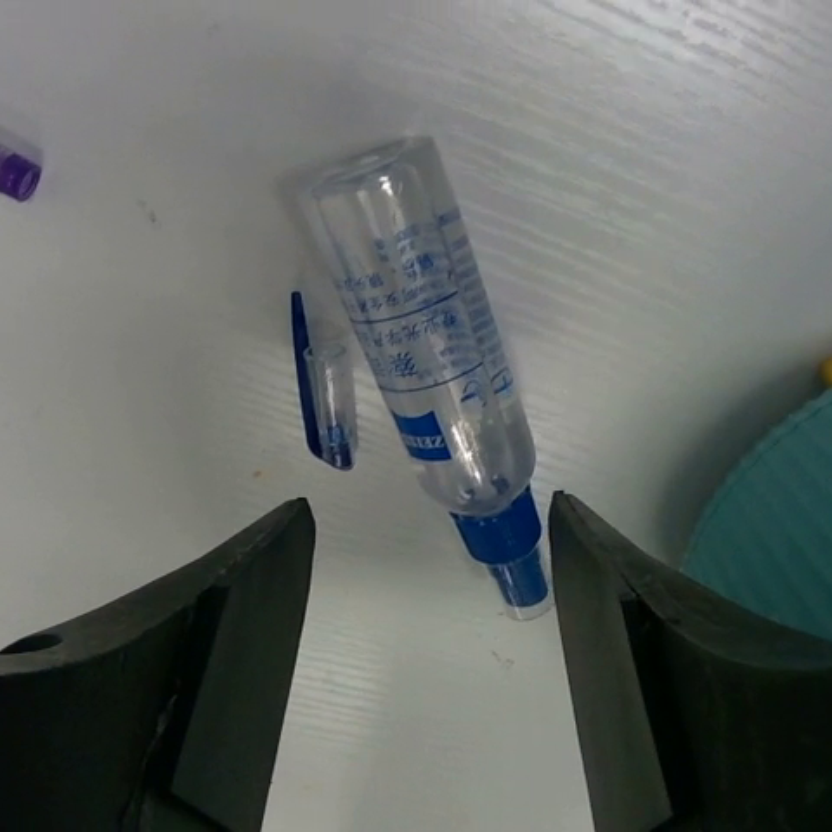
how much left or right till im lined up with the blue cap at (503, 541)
0.018 m right
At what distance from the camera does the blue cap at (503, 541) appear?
0.181 m
